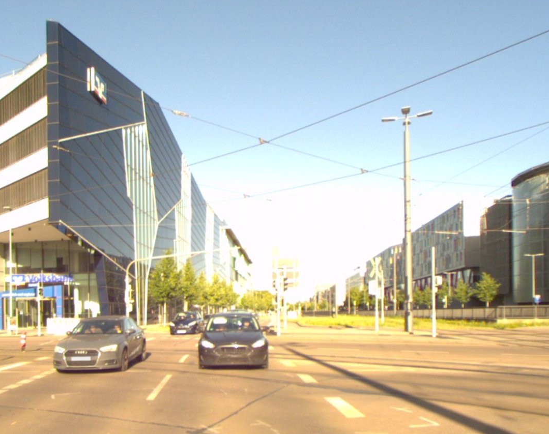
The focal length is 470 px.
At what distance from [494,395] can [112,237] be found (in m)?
36.9

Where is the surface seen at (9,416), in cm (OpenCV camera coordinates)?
(-431, 315, 663)

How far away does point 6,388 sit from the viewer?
9158 millimetres

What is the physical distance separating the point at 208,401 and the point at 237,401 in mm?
533

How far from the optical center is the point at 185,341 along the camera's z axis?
22.6m

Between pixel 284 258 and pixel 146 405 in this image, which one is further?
pixel 284 258

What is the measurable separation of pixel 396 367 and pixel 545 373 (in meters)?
3.28

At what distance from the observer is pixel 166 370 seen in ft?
39.0

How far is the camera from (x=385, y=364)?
13.6m

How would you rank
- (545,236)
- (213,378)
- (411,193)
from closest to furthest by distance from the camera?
1. (213,378)
2. (411,193)
3. (545,236)

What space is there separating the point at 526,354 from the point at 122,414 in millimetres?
14165

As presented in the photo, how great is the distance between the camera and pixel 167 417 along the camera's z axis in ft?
22.0

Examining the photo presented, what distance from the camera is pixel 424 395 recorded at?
883 cm

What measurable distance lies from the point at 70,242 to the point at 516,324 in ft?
119

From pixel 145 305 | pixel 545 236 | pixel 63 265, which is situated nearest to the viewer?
pixel 63 265

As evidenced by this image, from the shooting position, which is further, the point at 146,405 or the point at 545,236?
the point at 545,236

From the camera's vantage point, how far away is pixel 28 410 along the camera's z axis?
693 cm

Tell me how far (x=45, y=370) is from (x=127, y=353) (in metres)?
2.86

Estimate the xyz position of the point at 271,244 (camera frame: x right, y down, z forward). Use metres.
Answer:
(-0.47, 2.03, 34.15)

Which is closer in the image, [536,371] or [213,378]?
[213,378]

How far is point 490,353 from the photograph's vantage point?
16.7 metres

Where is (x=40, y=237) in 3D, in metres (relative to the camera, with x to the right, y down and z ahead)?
(-21.24, 1.70, 40.28)

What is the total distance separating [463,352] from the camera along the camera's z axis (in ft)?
55.0
